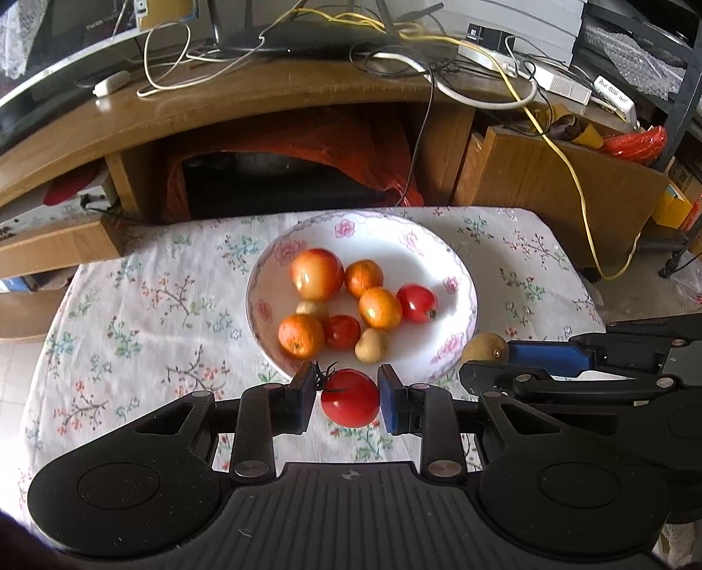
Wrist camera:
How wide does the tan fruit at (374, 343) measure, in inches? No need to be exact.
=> Approximately 1 in
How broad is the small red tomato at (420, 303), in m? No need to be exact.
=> Approximately 0.03 m
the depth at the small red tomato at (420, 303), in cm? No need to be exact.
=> Approximately 25 cm
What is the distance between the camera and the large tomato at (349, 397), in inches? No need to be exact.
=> Approximately 6 in
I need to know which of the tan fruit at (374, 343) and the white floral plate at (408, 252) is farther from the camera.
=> The white floral plate
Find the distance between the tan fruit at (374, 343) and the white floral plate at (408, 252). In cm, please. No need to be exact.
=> Approximately 11 cm
